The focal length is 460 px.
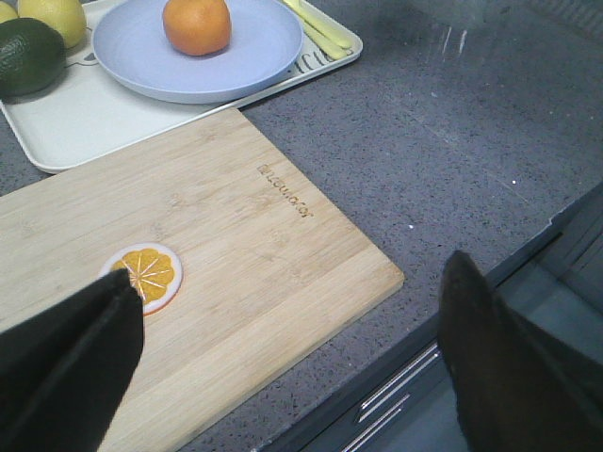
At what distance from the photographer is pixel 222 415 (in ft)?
0.917

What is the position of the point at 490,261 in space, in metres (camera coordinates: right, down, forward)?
(0.150, 0.045, 0.369)

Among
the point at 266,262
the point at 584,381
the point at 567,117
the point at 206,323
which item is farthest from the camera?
the point at 567,117

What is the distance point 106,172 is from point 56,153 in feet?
0.220

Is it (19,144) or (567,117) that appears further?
(567,117)

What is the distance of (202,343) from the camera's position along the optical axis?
297 millimetres

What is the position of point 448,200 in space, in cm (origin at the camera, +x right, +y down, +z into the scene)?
(12.9, -0.4, 41.0)

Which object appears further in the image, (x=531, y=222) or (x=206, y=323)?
(x=531, y=222)

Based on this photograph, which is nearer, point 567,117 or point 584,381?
point 584,381

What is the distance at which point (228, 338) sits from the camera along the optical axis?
300 mm

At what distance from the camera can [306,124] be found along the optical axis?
46.8 centimetres

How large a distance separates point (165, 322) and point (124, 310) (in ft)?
0.736

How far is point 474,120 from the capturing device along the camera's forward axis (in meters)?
0.486

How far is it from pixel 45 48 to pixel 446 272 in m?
0.466

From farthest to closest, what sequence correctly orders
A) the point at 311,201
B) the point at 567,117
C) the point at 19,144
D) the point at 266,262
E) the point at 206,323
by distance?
the point at 567,117 → the point at 19,144 → the point at 311,201 → the point at 266,262 → the point at 206,323

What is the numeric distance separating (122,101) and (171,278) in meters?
0.233

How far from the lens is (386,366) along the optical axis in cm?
35.4

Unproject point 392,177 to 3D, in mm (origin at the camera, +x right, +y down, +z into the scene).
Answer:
(83, -25, 424)

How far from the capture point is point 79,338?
8.0 cm

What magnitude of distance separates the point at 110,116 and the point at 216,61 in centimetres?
13.7

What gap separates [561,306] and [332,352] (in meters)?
1.205

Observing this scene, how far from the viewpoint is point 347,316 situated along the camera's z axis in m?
0.318

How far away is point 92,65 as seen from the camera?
1.663 ft
